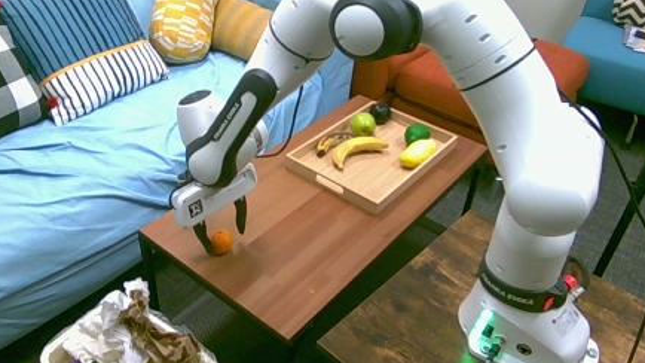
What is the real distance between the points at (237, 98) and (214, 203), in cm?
32.3
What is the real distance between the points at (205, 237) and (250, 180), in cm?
15.2
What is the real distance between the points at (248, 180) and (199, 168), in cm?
24.5
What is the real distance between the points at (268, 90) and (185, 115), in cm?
23.7
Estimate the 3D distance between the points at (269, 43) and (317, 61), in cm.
8.0
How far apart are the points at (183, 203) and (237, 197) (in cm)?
13.6
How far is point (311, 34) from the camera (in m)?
0.89
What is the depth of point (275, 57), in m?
0.93
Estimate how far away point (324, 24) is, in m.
0.88
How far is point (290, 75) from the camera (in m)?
0.93
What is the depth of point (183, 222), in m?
1.17
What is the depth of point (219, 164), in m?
1.01
